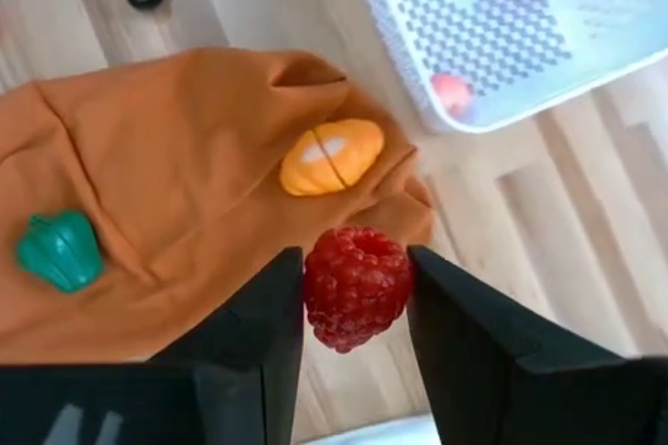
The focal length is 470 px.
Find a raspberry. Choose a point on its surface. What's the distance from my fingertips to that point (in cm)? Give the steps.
Where the fingertips would meet: at (362, 265), depth ~ 10.9 cm
Raspberry: at (359, 276), depth ~ 9.1 cm
Ahead = object depth - fingertip depth = 9.1 - 10.9 = -1.8 cm
Right of the fingertips ~ -0.2 cm
Down from the fingertips ~ -0.1 cm
Straight-line distance = sqrt(ahead**2 + right**2 + down**2) = sqrt((-1.8)**2 + (-0.2)**2 + (-0.1)**2) = 1.8 cm
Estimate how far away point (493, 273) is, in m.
0.332
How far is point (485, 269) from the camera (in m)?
0.332
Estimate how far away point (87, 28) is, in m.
0.341
